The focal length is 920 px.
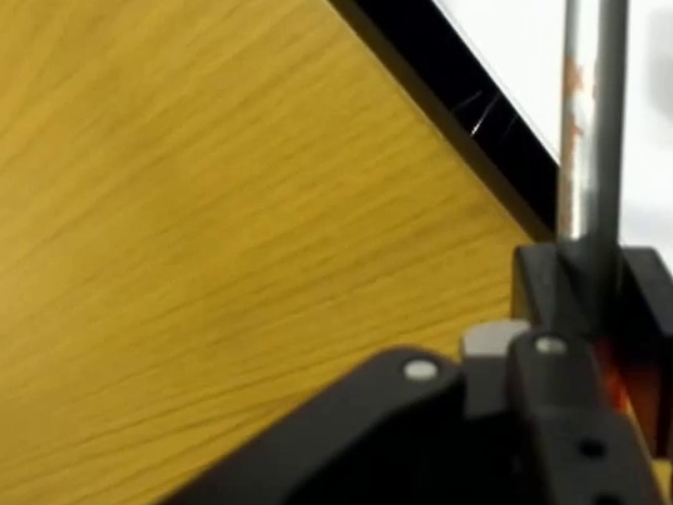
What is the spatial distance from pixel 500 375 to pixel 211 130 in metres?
0.24

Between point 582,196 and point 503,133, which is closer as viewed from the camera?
point 582,196

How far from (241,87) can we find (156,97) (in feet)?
0.13

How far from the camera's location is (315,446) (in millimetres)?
107

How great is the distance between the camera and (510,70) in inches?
11.48

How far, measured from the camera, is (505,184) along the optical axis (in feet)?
1.04

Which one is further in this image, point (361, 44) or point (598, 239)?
point (361, 44)

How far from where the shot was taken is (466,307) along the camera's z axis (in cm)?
34.8

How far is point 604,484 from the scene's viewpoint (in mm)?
92

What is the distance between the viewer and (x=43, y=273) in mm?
464

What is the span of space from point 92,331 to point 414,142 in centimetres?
23.4

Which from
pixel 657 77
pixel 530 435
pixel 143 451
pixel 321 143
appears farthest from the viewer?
pixel 143 451

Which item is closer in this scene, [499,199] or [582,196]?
[582,196]

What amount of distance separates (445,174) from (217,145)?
9.2 cm

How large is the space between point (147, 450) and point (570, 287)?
16.65 inches

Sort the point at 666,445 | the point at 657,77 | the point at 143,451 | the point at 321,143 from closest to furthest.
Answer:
the point at 666,445, the point at 657,77, the point at 321,143, the point at 143,451

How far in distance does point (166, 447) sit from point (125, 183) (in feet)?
0.62

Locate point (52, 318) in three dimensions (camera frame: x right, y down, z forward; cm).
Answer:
(-14.4, 3.3, 48.8)

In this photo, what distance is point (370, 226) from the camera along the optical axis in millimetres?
345

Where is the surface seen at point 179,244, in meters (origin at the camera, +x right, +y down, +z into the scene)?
(-0.066, -0.004, 0.400)

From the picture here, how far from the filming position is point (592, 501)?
0.292ft

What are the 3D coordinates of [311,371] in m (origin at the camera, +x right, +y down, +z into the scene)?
(-0.010, 0.053, 0.414)

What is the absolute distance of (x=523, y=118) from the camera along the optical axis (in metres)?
0.30
